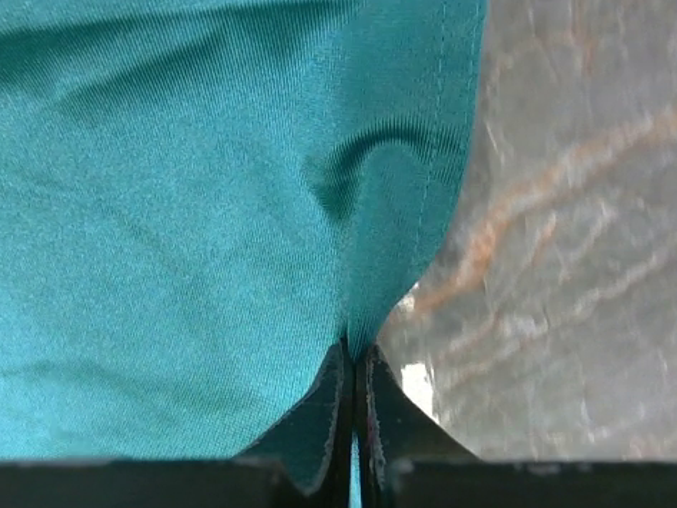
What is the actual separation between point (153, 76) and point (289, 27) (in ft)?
0.10

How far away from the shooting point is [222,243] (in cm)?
13.9

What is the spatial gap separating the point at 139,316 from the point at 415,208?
0.257 feet

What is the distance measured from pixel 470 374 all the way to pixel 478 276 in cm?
3.3

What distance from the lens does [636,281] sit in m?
0.14

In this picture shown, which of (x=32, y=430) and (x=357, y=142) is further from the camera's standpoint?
(x=32, y=430)

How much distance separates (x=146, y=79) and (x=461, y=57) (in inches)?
2.61

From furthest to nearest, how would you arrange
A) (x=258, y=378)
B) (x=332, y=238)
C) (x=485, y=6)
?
1. (x=258, y=378)
2. (x=332, y=238)
3. (x=485, y=6)

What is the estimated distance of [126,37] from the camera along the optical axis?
118 millimetres

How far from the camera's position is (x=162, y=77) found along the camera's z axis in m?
0.12

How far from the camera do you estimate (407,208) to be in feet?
0.43

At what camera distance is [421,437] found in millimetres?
84

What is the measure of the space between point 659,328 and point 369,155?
9.8 centimetres

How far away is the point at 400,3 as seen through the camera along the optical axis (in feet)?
0.36

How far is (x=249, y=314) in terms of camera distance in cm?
14.8

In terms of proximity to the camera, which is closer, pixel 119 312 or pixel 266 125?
pixel 266 125

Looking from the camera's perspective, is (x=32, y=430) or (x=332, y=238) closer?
(x=332, y=238)

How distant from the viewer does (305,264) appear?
0.14m

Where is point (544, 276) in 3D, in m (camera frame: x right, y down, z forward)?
(0.054, 0.006, 0.143)

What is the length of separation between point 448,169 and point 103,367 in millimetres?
109

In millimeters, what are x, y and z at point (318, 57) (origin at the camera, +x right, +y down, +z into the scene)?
(-4, -40, 117)

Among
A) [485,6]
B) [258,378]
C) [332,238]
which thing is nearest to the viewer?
[485,6]

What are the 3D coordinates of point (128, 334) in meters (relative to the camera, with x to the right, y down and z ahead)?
(-0.057, 0.022, 0.153)
